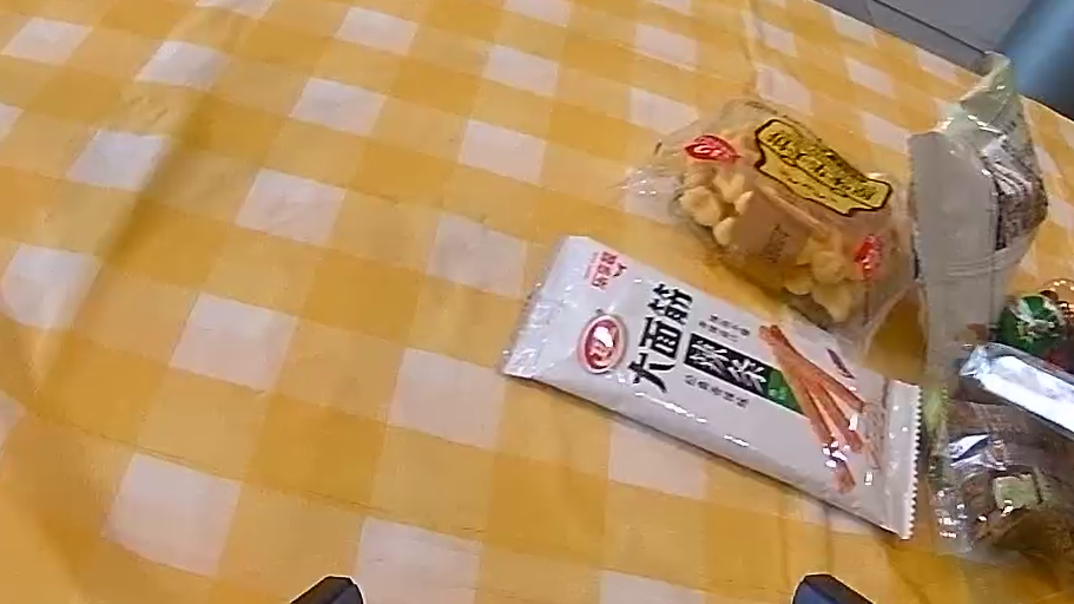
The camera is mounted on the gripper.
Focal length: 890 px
If a cloth were dragged sideways across the view toward the left, which would be the final one it met, the upright grey-green pouch or the flat white noodle-stick packet at (715, 380)?
the flat white noodle-stick packet

If the upright grey-green pouch were knocked straight sideways toward the farther of the photo's left and right edges, which edge would it head for, right or left?
left

To slide the flat white noodle-stick packet at (715, 380) away from the centre of the photo, which side of it should you push on, right or left?
left

If detections are sorted by top-left-origin y in ascending order, which comes first, the upright grey-green pouch or the flat white noodle-stick packet at (715, 380)?
the upright grey-green pouch

